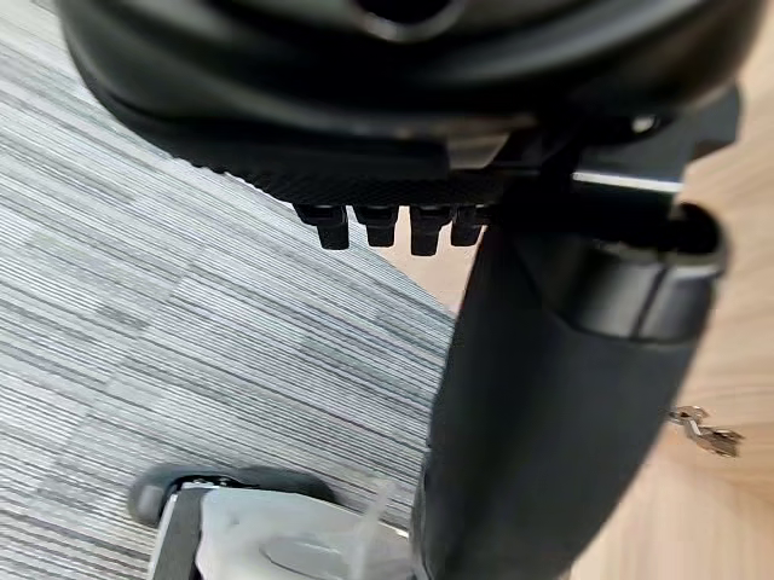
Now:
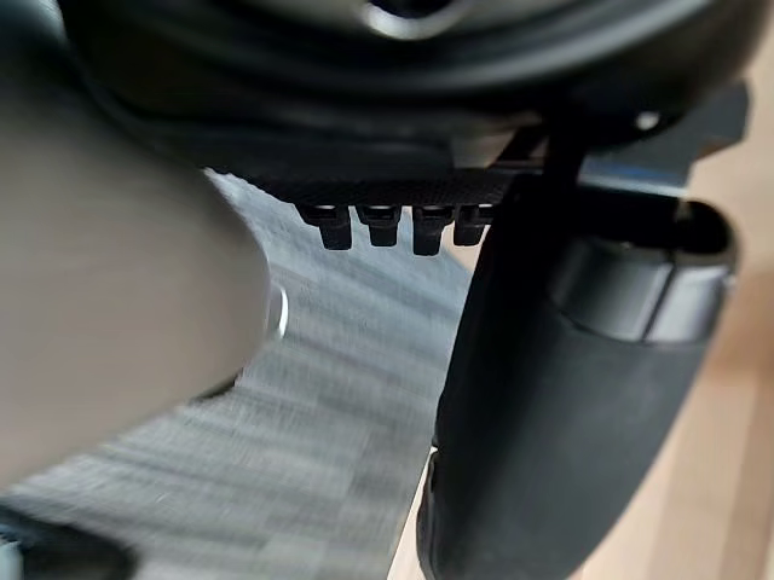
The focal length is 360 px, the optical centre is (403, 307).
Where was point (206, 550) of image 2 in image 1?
out of view
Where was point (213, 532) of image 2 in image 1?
out of view
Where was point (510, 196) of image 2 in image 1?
on the gripper
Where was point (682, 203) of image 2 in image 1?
on the gripper
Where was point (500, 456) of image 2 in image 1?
on the gripper
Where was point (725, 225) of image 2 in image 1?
on the gripper
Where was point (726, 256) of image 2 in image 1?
on the gripper
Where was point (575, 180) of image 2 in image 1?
on the gripper
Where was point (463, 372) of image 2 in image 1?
on the gripper
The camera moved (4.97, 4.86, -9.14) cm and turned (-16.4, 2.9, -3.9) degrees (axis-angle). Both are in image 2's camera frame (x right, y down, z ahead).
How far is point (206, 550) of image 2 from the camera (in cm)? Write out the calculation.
In image 1: out of view, so can't triangulate
Depth ≈ 49.3 cm
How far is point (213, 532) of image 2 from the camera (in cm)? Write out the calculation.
In image 1: out of view, so can't triangulate
Depth ≈ 49.7 cm
